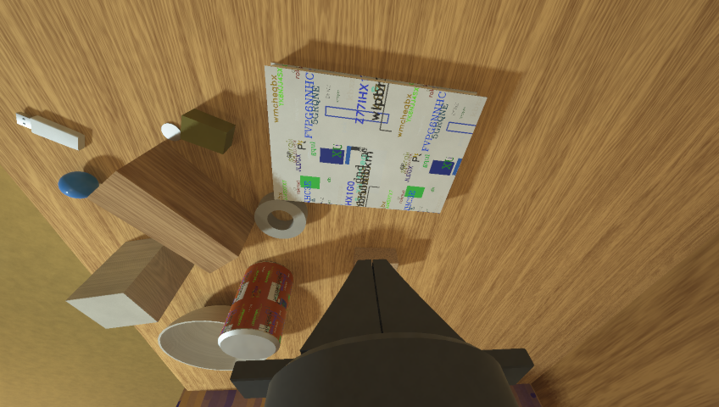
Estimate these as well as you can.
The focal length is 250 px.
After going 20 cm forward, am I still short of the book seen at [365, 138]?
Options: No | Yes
No
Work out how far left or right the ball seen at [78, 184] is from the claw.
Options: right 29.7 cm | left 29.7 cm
left 29.7 cm
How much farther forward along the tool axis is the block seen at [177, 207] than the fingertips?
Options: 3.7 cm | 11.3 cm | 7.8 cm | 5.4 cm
11.3 cm
